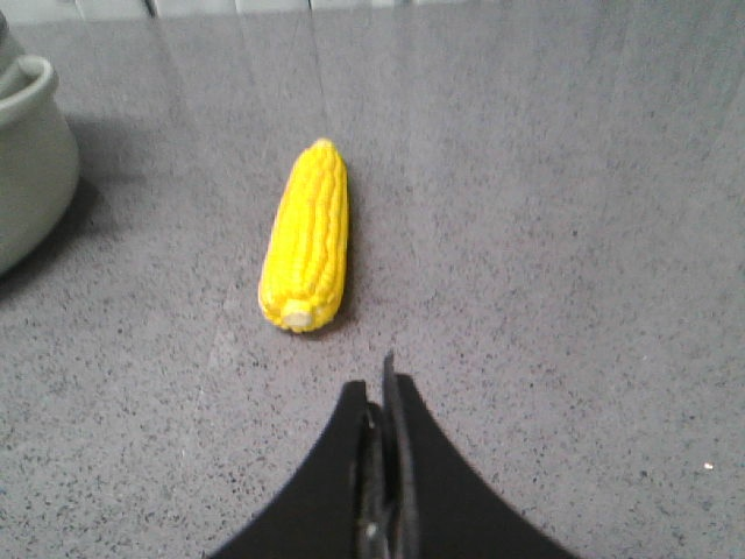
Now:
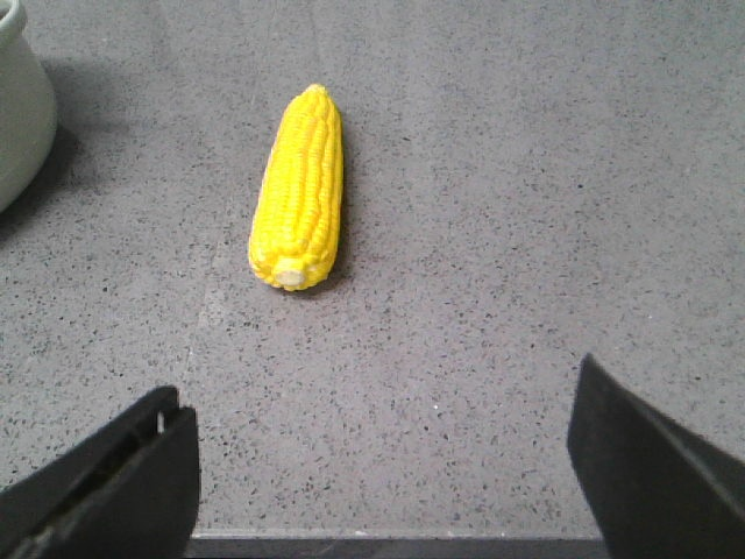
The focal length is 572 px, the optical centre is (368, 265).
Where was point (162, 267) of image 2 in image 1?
[175, 309]
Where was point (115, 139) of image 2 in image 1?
[133, 189]
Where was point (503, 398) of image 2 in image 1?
[504, 437]
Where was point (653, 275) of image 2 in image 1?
[647, 317]
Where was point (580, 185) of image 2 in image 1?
[574, 232]
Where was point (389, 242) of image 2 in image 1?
[392, 286]
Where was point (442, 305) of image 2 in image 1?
[444, 346]
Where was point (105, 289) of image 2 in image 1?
[120, 331]
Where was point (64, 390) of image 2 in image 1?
[78, 428]
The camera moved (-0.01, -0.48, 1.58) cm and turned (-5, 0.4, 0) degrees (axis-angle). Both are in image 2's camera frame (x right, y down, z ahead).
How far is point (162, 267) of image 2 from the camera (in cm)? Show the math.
Match in image 1: (175, 309)
Lens distortion: small
With the camera's turn undone = (175, 309) rotated by (5, -0.4, 0) degrees = (171, 259)
Parallax in x = 171 − 162 = 9 px, too small to triangulate
Estimated depth ≈ 35.8 cm
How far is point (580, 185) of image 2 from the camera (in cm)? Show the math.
Match in image 1: (574, 232)
Lens distortion: small
With the camera's turn undone = (574, 232) rotated by (5, -0.4, 0) degrees = (571, 182)
Parallax in x = 571 − 580 = -9 px, too small to triangulate
Estimated depth ≈ 38.4 cm
